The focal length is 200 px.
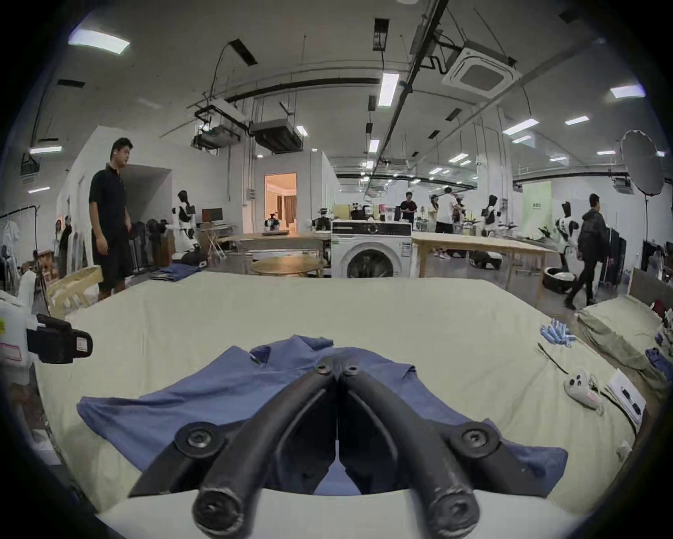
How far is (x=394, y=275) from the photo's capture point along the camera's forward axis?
4.755ft

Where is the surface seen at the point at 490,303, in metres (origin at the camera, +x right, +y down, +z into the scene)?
(0.619, 0.137, 0.642)

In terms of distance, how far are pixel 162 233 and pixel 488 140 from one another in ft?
30.60

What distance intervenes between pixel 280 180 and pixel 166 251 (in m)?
4.26

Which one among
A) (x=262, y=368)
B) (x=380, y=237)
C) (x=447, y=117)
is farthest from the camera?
(x=447, y=117)

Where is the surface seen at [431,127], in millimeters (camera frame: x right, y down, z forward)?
(4063, -6106, 6500)

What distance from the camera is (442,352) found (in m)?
0.40

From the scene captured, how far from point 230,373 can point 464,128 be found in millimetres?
8262

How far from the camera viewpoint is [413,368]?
33.7 centimetres

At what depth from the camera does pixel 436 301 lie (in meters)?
0.69

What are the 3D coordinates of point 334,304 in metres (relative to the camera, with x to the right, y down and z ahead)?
(-0.008, 0.122, 0.700)

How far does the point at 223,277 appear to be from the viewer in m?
1.00

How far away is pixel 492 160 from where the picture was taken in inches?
171.45

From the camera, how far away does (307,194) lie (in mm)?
5995

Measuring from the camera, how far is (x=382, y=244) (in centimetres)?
137.3

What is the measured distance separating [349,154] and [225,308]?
8947 mm

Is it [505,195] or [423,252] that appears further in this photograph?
[505,195]

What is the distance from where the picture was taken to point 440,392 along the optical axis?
0.942ft

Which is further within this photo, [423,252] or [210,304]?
[423,252]

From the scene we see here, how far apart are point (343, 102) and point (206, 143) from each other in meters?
4.72

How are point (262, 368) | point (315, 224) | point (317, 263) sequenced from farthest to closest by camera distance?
point (315, 224), point (317, 263), point (262, 368)

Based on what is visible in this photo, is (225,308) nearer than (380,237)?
Yes

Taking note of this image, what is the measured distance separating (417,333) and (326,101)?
7642mm
